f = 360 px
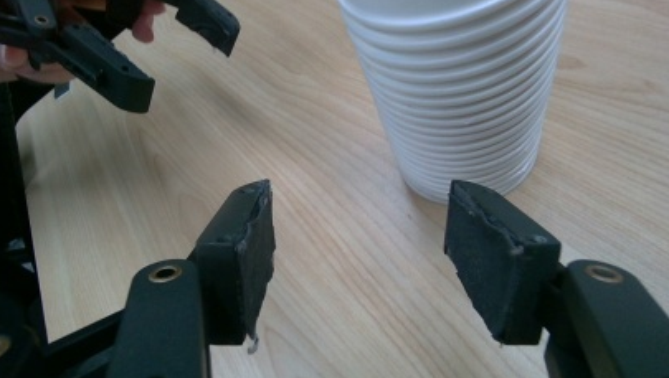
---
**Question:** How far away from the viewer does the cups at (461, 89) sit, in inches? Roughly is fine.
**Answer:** 5in

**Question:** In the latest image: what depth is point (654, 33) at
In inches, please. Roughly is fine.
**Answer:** 8in

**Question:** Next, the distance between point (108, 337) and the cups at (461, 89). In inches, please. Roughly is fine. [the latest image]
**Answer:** 5in

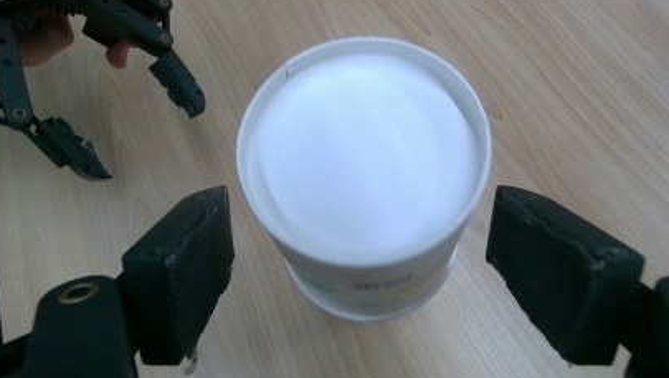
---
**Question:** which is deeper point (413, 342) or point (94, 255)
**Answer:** point (94, 255)

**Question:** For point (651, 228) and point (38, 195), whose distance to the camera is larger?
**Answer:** point (38, 195)

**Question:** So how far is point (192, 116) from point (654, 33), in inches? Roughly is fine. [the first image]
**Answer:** 12in

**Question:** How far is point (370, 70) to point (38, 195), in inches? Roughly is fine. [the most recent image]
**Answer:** 13in

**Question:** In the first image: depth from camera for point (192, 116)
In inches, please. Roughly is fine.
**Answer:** 12in

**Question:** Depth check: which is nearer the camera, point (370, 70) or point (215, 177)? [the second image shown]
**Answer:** point (370, 70)

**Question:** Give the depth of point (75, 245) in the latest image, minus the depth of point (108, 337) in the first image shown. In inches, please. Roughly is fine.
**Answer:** 9in

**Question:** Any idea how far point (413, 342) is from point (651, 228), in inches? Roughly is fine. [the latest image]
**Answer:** 7in

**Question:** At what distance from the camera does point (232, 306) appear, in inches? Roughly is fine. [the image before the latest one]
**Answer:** 3in

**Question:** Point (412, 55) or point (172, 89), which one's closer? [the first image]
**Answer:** point (412, 55)

